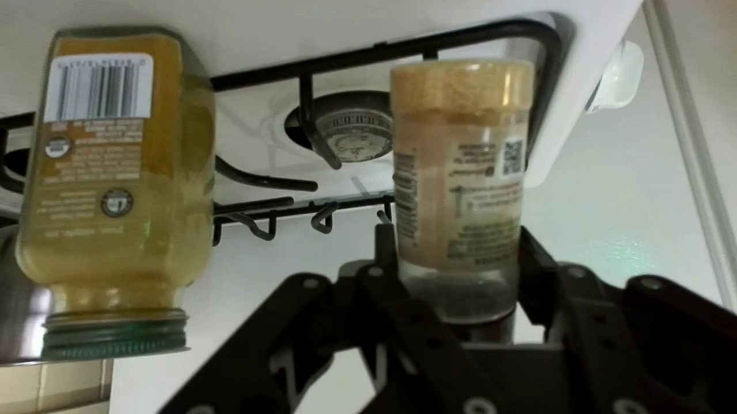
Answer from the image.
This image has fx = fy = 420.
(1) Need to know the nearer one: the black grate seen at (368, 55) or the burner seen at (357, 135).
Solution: The black grate
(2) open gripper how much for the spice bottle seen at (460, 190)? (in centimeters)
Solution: 3.9 cm
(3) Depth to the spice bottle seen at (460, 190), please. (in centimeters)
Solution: 12.2 cm
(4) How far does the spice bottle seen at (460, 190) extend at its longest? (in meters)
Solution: 0.078 m
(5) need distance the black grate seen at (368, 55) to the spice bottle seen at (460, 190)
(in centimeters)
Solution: 8.6 cm
